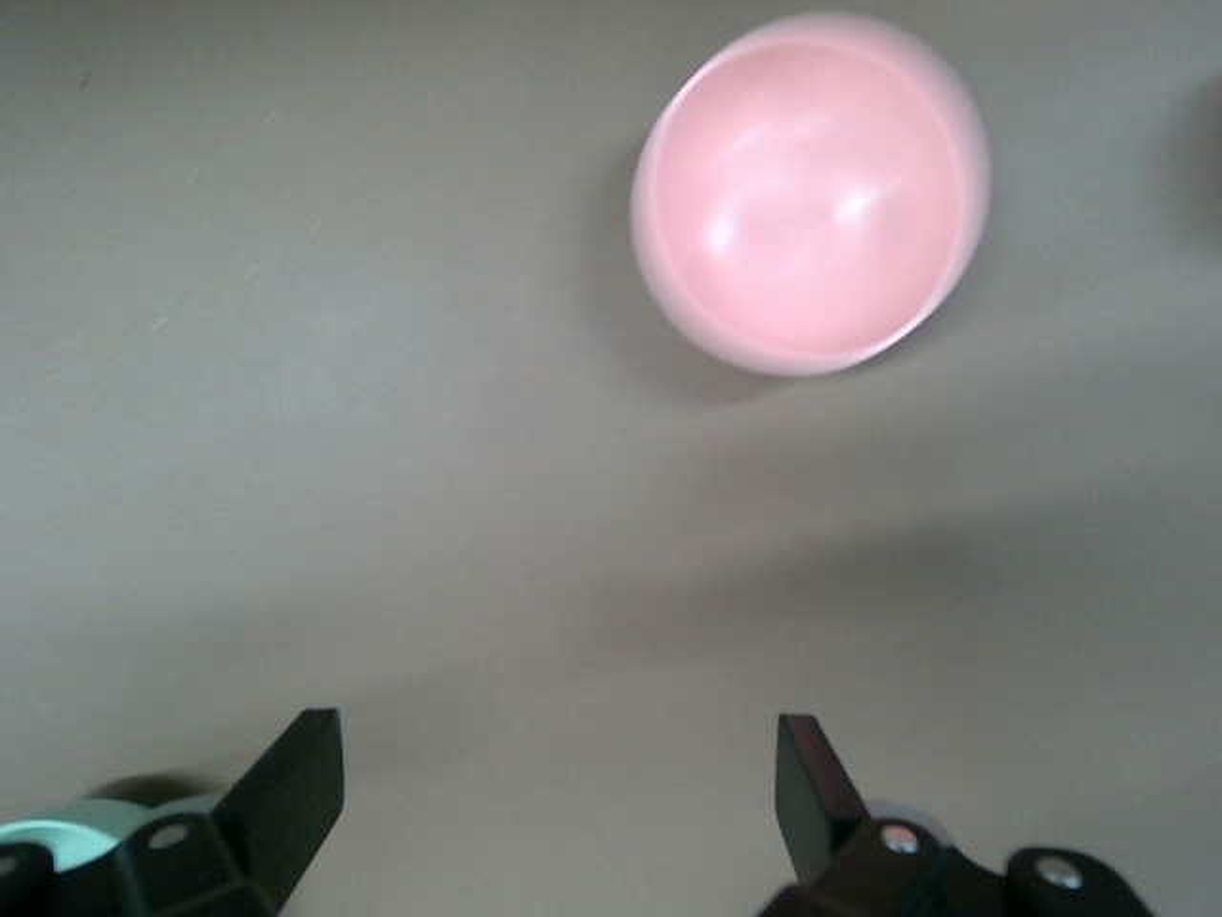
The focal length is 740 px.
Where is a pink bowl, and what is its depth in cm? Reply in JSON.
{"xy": [812, 186], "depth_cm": 34.2}
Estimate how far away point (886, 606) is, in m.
0.369
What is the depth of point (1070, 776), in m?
0.372
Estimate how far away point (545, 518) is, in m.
0.375
